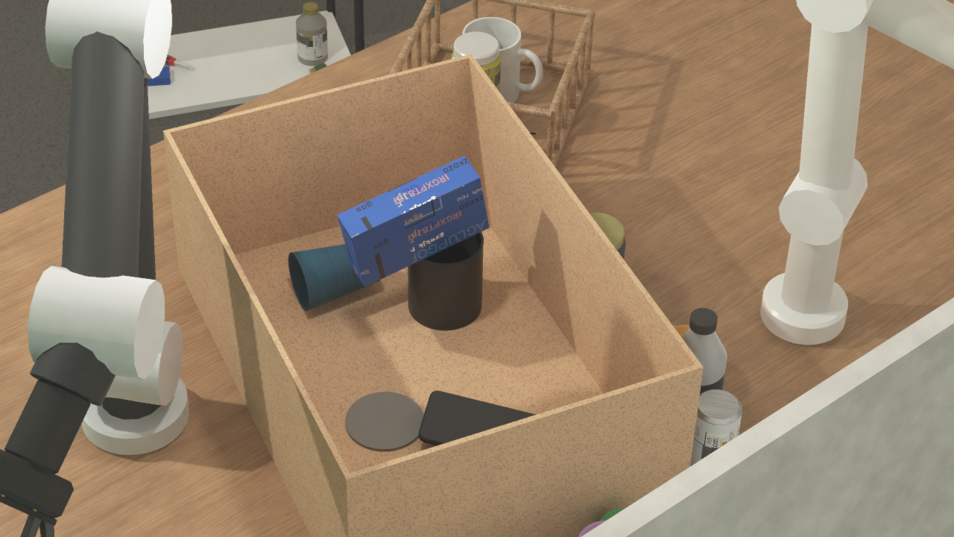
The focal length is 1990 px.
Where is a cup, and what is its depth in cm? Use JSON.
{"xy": [322, 275], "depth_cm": 240.5}
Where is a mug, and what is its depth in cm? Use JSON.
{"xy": [448, 286], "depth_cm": 237.5}
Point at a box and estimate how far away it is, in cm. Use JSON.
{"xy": [414, 221], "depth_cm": 230.3}
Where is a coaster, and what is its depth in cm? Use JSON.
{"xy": [384, 421], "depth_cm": 230.4}
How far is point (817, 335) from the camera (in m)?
2.406
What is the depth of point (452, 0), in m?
4.349
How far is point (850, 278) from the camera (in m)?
2.513
